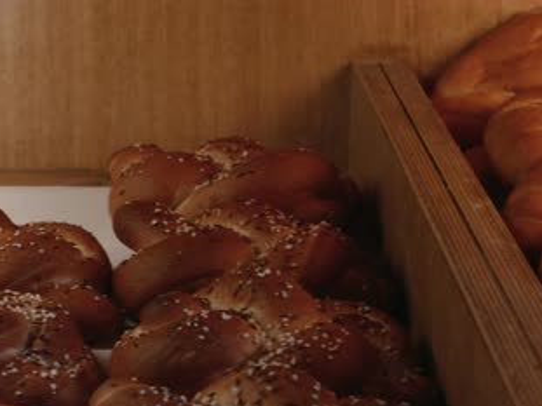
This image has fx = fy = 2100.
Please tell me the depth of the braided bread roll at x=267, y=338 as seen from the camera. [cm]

The depth is 102.1 centimetres.

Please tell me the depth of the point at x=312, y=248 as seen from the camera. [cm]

The depth is 112.1 centimetres.

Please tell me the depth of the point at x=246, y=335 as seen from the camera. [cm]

The depth is 101.4 centimetres.

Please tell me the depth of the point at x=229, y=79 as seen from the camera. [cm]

The depth is 142.4 centimetres.

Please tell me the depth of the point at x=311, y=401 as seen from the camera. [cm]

The depth is 93.4 centimetres.

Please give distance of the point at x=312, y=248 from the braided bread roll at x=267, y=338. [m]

About 0.113 metres apart.

